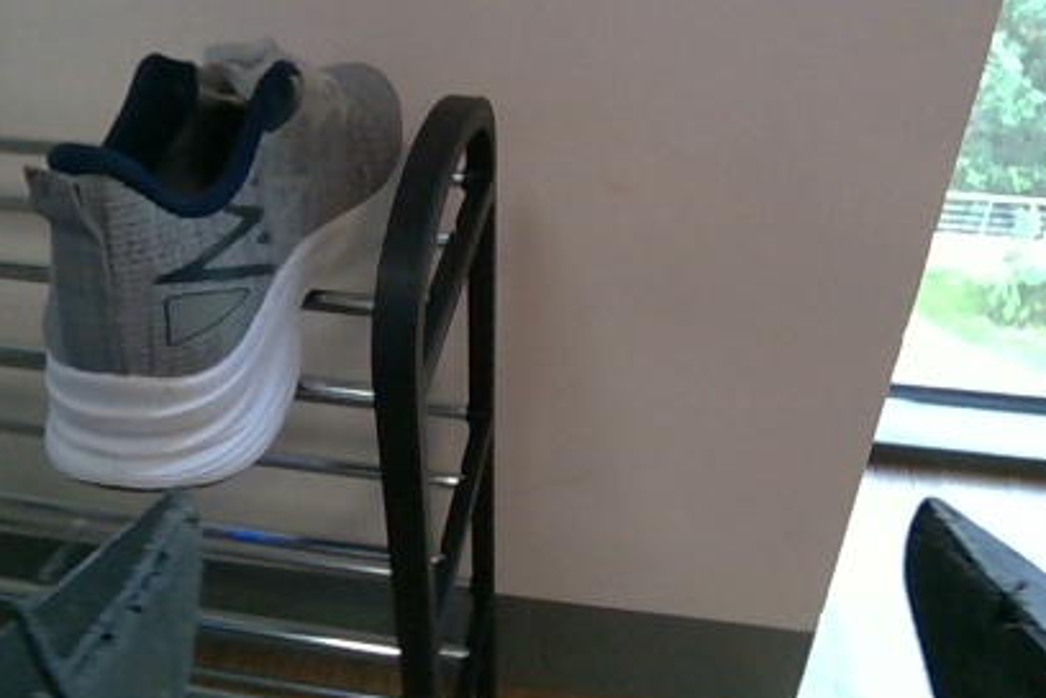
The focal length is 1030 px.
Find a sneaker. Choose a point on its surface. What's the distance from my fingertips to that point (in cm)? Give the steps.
Where the fingertips would meet: at (549, 526), depth ≈ 10.0 cm
Sneaker: at (239, 170), depth ≈ 33.9 cm
Ahead = object depth - fingertip depth = 33.9 - 10.0 = 23.9 cm
Right of the fingertips ≈ -8.4 cm
Down from the fingertips ≈ -6.4 cm
Straight-line distance = √(ahead² + right² + down²) = √(23.9² + (-8.4)² + (-6.4)²) = 26.1 cm
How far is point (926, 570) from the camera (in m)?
0.096
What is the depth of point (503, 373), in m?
0.615
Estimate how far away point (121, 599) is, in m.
0.081
